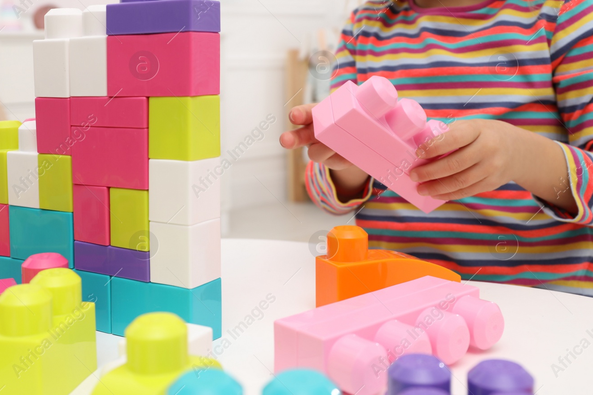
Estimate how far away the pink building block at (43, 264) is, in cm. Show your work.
Opposite edges: (21, 276), (66, 259)
Real span: about 3.4 cm
Span in pixels = sqrt((66 - 21)^2 + (276 - 259)^2) = 48 px
Focal length: about 590 px
Distance = focal length * real span / span in pixels = 590 * 3.4 / 48 = 41.8 cm
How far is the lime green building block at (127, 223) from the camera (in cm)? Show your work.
Opposite edges: (129, 189), (130, 248)
Real span: about 4.2 cm
Span in pixels = sqrt((130 - 129)^2 + (248 - 189)^2) = 59 px
Distance = focal length * real span / span in pixels = 590 * 4.2 / 59 = 42.0 cm
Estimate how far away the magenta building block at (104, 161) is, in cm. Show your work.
Opposite edges: (71, 157), (148, 157)
Real span: about 5.5 cm
Span in pixels = 148 - 71 = 77 px
Distance = focal length * real span / span in pixels = 590 * 5.5 / 77 = 42.1 cm
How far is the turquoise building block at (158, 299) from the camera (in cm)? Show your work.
Opposite edges: (110, 306), (221, 309)
Real span: about 7.8 cm
Span in pixels = sqrt((221 - 110)^2 + (309 - 306)^2) = 111 px
Distance = focal length * real span / span in pixels = 590 * 7.8 / 111 = 41.5 cm
